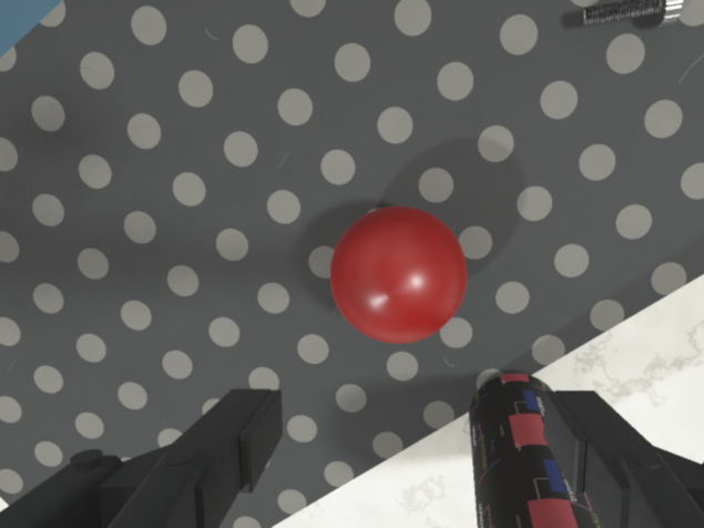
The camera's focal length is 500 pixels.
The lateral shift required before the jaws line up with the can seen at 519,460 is 4 cm right.
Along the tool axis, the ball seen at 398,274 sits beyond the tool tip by 10 cm.
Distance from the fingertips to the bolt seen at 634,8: 21 cm.
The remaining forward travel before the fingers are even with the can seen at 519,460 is 8 cm.
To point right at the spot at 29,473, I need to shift 25 cm left and 13 cm down.
